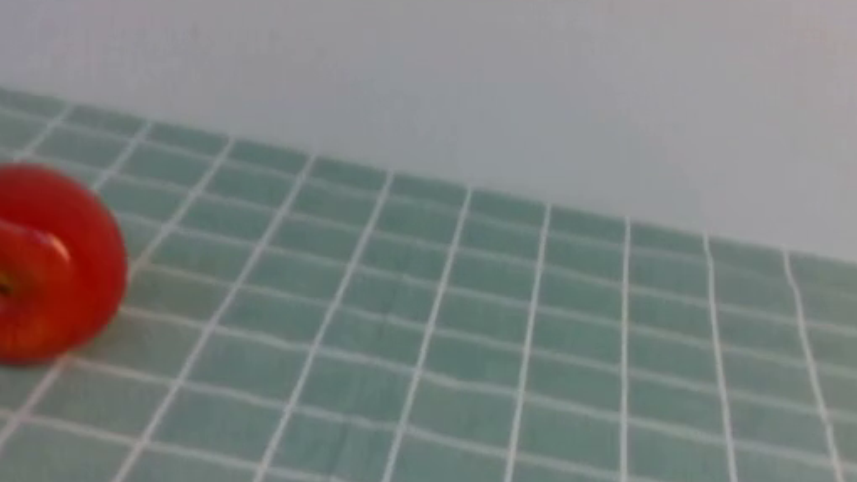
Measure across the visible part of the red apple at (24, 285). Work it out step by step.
Actual size ≈ 7.9 cm
Opposite edges: (24, 163), (24, 365)
Size in the image = 365 − 163 = 202 px
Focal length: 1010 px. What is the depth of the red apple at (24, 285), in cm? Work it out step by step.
Depth = focal length × actual size ÷ size in the image = 1010 × 7.9 ÷ 202 = 39.5 cm
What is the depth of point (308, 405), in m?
0.439
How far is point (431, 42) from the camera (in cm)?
57.1
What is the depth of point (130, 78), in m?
0.607
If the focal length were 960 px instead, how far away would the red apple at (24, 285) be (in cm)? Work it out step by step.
Depth = focal length × actual size ÷ size in the image = 960 × 7.9 ÷ 202 = 37.5 cm
